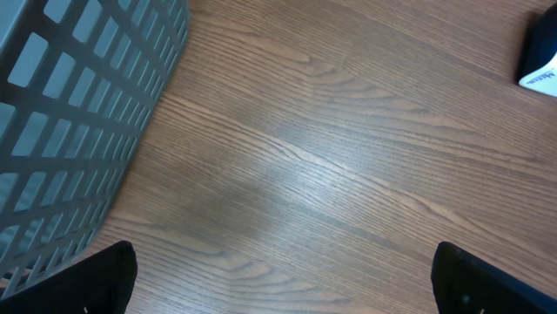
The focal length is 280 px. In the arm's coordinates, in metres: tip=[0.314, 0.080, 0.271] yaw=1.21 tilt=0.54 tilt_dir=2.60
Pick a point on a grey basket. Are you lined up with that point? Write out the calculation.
Grey basket: at (91, 51)
Where the gripper would land: (257, 199)
Error right in the image ≈ -0.111 m
Error up in the image ≈ 0.107 m
Image right, in the arm's axes = (cos(yaw), sin(yaw)) = (cos(1.21), sin(1.21)) = (0.353, 0.936)
Image up, in the arm's axes = (-sin(yaw), cos(yaw)) = (-0.936, 0.353)
Move = error right × image right + error up × image up = -0.111 × (0.353, 0.936) + 0.107 × (-0.936, 0.353) = (-0.139, -0.066) m
New position = tip + move = (0.314, 0.080) + (-0.139, -0.066) = (0.175, 0.014) m
Distance to move = √((-0.139)² + (-0.066)²) = 0.154 m
Lined up (within 0.02 m)? 0.154 ≥ 0.02, so no
